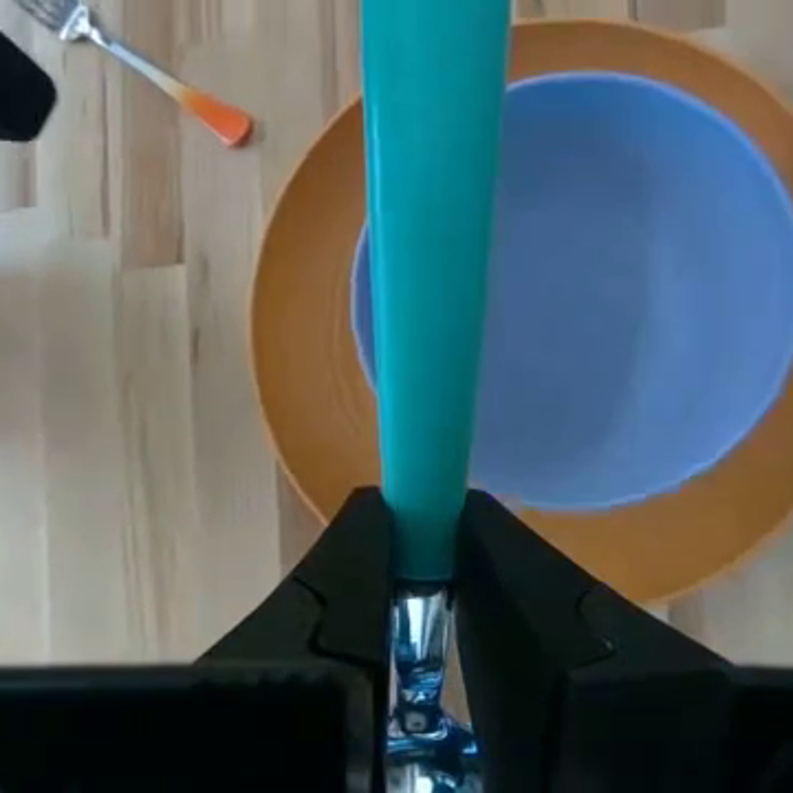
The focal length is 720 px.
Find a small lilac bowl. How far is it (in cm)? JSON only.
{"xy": [650, 263], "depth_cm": 28.0}
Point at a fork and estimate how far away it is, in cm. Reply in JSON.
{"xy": [199, 102], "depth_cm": 36.8}
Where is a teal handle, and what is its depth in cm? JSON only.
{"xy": [435, 42], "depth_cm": 6.3}
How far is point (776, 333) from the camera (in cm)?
23.2
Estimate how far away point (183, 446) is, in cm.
36.5
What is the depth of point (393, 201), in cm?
7.2
